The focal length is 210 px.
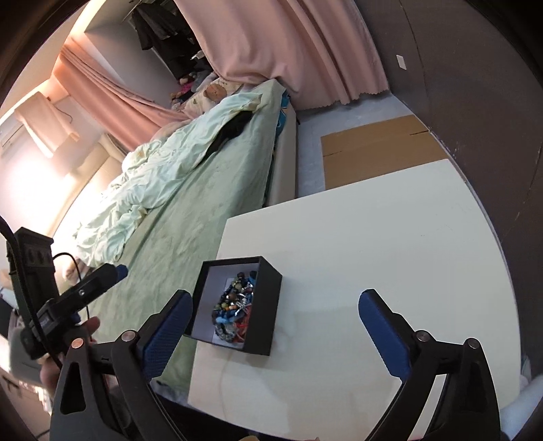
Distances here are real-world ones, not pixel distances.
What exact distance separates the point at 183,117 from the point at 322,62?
4.233 ft

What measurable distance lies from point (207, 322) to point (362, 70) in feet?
5.559

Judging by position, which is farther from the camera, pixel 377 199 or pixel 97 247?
pixel 97 247

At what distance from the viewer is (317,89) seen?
4.230ft

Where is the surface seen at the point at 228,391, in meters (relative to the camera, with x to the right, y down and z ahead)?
(-0.062, 0.213, 0.217)

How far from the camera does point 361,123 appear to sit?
3.821ft

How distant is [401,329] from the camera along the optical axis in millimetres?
69

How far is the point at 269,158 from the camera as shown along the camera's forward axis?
737 millimetres

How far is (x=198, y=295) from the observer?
0.275 meters

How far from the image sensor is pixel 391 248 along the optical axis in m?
0.232

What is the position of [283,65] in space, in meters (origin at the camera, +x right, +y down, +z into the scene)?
(0.063, -1.222, 1.158)

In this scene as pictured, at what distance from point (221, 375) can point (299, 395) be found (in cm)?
11.8

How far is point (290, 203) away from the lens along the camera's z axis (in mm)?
369

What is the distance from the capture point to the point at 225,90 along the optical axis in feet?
4.666

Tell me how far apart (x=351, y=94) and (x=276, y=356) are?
1.695 meters

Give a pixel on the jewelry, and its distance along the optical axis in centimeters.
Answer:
[234,312], 24.2 centimeters

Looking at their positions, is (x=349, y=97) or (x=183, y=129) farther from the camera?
(x=349, y=97)

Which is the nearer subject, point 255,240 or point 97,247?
point 255,240
